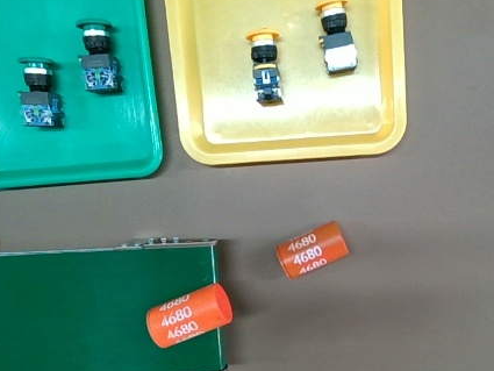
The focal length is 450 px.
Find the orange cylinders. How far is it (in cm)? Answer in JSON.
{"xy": [190, 316], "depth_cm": 48.8}
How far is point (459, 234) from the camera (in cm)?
56.7
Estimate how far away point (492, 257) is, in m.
0.57
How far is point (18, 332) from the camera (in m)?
0.52
